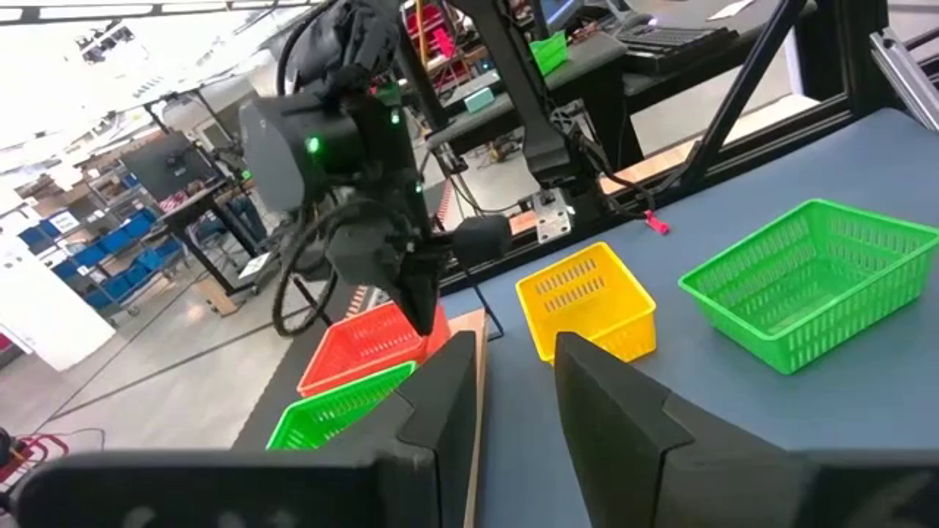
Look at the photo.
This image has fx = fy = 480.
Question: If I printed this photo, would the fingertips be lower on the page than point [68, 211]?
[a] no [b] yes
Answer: b

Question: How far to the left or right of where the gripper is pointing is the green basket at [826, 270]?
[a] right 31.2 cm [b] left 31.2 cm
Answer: a

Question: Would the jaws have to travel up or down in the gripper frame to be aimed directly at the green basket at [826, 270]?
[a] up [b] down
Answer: b

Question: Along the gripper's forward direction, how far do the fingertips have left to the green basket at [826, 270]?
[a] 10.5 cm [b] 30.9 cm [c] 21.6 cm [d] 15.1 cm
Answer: b

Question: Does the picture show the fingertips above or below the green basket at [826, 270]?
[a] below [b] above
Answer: a

